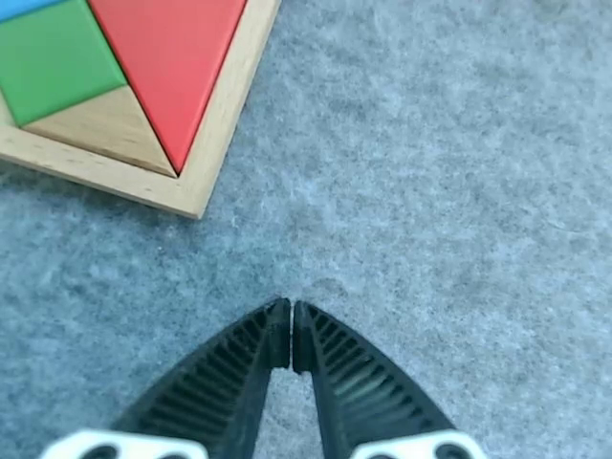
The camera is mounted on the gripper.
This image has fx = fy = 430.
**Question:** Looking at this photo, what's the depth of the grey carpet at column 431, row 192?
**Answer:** It's roughly 156 mm from the lens.

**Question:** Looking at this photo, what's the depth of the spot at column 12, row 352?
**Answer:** It's roughly 126 mm from the lens.

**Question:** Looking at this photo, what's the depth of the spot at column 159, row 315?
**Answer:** It's roughly 134 mm from the lens.

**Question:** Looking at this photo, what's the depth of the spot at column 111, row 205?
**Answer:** It's roughly 139 mm from the lens.

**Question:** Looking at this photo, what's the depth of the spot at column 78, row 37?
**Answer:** It's roughly 137 mm from the lens.

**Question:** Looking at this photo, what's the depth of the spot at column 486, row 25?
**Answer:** It's roughly 175 mm from the lens.

